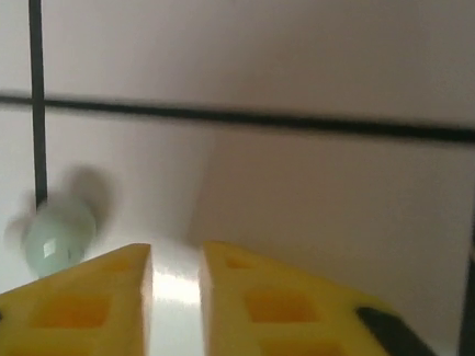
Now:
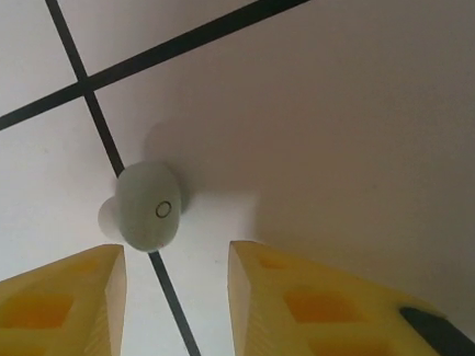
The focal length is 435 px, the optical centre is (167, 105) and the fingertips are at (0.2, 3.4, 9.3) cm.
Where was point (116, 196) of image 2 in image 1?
[32, 222]
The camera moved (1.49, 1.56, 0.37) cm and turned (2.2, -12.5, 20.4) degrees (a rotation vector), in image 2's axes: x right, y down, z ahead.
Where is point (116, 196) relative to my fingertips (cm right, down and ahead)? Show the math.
Match in image 1: (32, 222)
Lens distortion: small
Without the rotation = (32, 222) rotated by (-2.2, 12.5, -20.4) degrees = (178, 258)
Disparity in x = 178 - 116 = 62 px
Pixels from centre = 178 - 167 = 11 px
Depth = (focal length * move right - pixels from centre * move ahead) / disparity = (435 * 1.49 - 11 * 0.37) / 62 = (648.15 - 4.07) / 62 = 644.08 / 62 = 10.4 cm
Right of the camera = (x - centre x) * depth / focal length = (116 - 167) * 10.4 / 435 = -1.2 cm
Down from the camera = (y - centre y) * depth / focal length = (196 - 105) * 10.4 / 435 = 2.2 cm
Offset = (right, down, depth) - fingertips = (-1.2, 2.2, 10.4) - (0.2, 3.4, 9.3) = (-1.4, -1.2, 1.1) cm
Between the fingers? no
